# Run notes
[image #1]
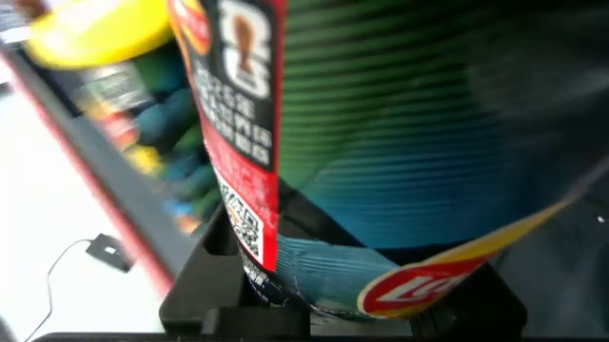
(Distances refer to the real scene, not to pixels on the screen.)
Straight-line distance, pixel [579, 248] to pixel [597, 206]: 4.3 cm.
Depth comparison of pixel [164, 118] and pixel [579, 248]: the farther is pixel [579, 248].
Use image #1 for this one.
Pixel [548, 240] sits 29.5 cm from the camera.
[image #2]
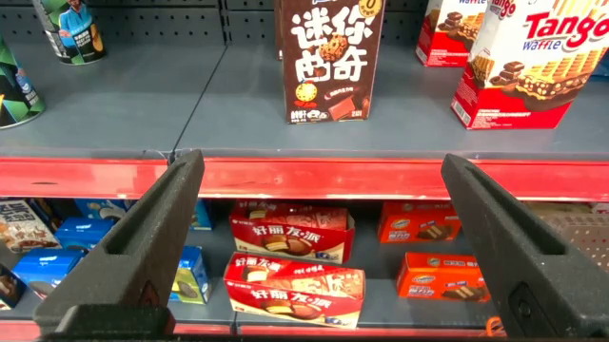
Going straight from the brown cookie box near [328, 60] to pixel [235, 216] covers 40.9 cm.
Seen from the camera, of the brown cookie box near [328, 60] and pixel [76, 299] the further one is the brown cookie box near [328, 60].
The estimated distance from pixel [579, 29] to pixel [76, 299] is 37.1 cm.
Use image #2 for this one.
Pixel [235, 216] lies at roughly 61.6 cm from the camera.
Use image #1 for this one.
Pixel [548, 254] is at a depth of 28.9 cm.
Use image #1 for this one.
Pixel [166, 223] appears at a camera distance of 31.5 cm.
